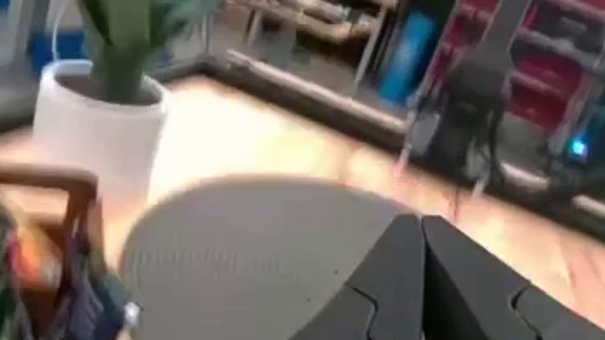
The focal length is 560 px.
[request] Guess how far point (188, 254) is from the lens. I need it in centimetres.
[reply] 42.0 centimetres
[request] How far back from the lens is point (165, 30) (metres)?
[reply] 0.422 metres
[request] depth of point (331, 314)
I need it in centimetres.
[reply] 6.8 centimetres
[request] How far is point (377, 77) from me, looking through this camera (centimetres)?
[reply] 466.7 centimetres
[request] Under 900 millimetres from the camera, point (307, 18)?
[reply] nope
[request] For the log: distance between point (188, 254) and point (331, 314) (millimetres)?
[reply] 364 millimetres
